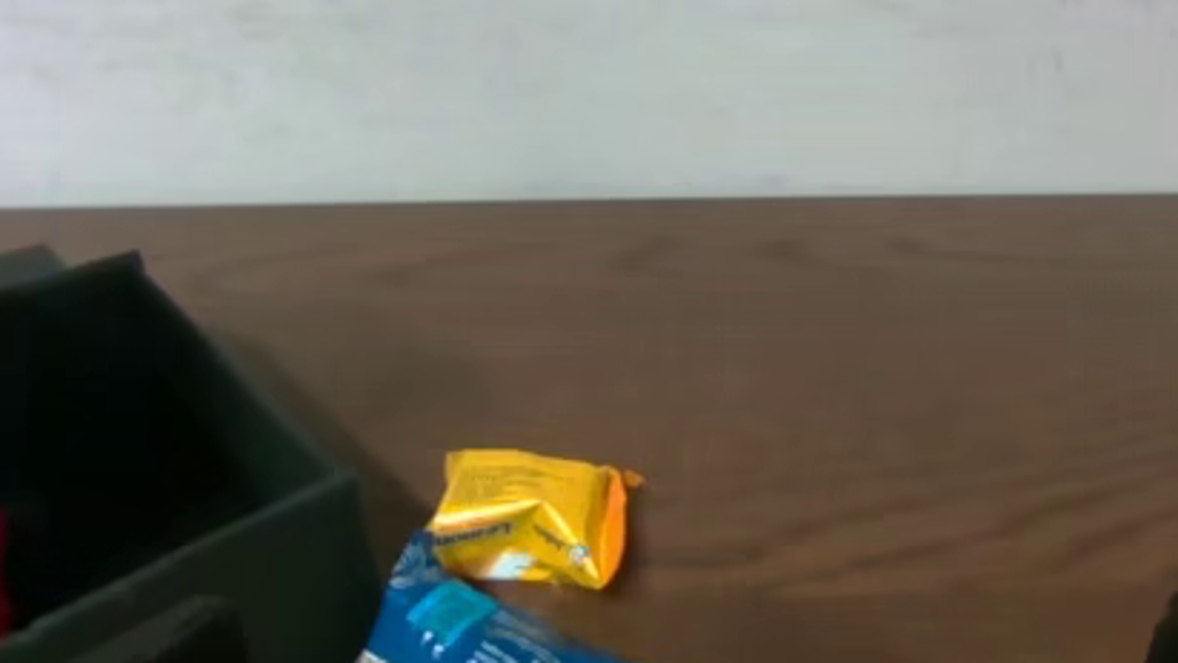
**Could you tell me the width of the yellow packet at <524, 527>? Reply in plain English.**
I'd say 4.1 centimeters.

**Let me know the depth of the yellow packet at <524, 527>. Reply in plain English.**
The yellow packet at <524, 527> sits about 30.8 centimeters away.

**how big is the yellow packet at <524, 527> lengthwise
Reply in plain English.**
Estimated 6.2 centimeters.

